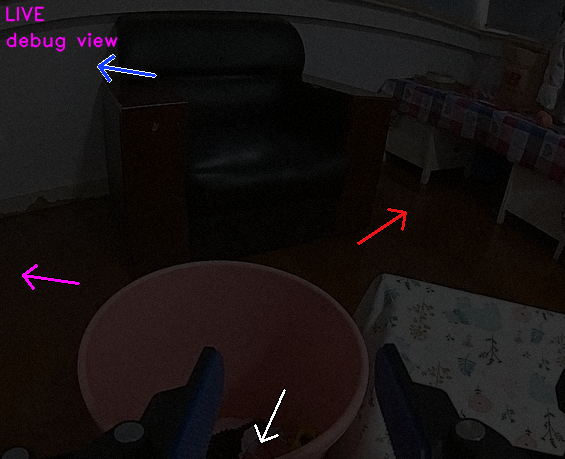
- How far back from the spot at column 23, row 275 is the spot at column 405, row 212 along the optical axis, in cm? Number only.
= 63
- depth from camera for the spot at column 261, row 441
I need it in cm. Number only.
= 37
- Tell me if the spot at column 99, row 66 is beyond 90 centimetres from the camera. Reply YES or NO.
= YES
